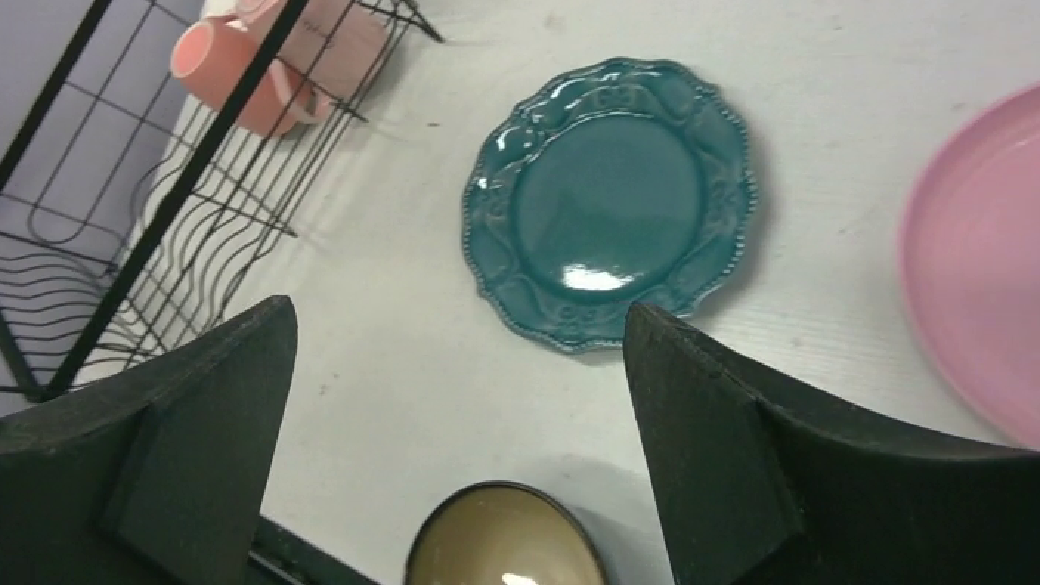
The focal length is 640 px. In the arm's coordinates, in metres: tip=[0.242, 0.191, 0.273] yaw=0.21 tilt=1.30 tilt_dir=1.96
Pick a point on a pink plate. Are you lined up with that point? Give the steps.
Pink plate: pixel (1003, 211)
Going straight down, the gripper lands at: (710, 414)
Error right in the picture ~ 0.156 m
Error up in the picture ~ 0.090 m
Picture right, in the arm's axes = (cos(yaw), sin(yaw)) = (cos(0.21), sin(0.21)) = (0.978, 0.208)
Picture up, in the arm's axes = (-sin(yaw), cos(yaw)) = (-0.208, 0.978)
Move = error right * picture right + error up * picture up = 0.156 * (0.978, 0.208) + 0.090 * (-0.208, 0.978) = (0.134, 0.120) m
Goal = tip + move = (0.242, 0.191) + (0.134, 0.120) = (0.376, 0.311) m
Distance to move = sqrt(0.134**2 + 0.120**2) = 0.180 m
Lined up (within 0.02 m)? 0.180 >= 0.02, so no
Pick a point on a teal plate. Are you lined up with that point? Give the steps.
Teal plate: pixel (612, 189)
Going straight down, the gripper lands at: (710, 414)
Error right in the picture ~ -0.044 m
Error up in the picture ~ 0.149 m
Picture right, in the arm's axes = (cos(yaw), sin(yaw)) = (cos(0.21), sin(0.21)) = (0.978, 0.208)
Picture up, in the arm's axes = (-sin(yaw), cos(yaw)) = (-0.208, 0.978)
Move = error right * picture right + error up * picture up = -0.044 * (0.978, 0.208) + 0.149 * (-0.208, 0.978) = (-0.074, 0.137) m
Goal = tip + move = (0.242, 0.191) + (-0.074, 0.137) = (0.168, 0.328) m
Distance to move = sqrt((-0.074)**2 + 0.137**2) = 0.156 m
Lined up (within 0.02 m)? 0.156 >= 0.02, so no
